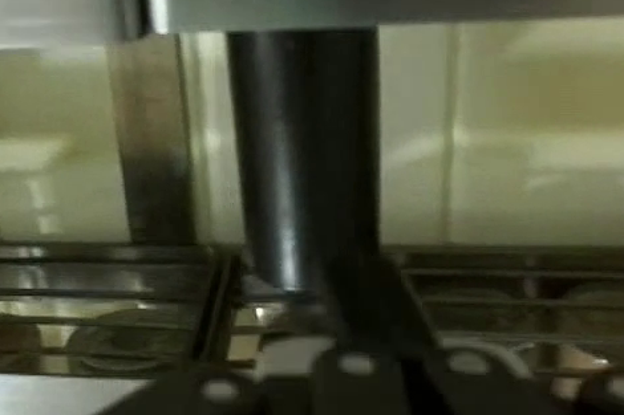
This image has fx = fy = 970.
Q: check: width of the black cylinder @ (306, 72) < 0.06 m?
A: Yep.
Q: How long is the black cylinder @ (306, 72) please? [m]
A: Roughly 0.067 m.
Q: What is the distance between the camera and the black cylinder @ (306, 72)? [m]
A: Roughly 0.234 m.
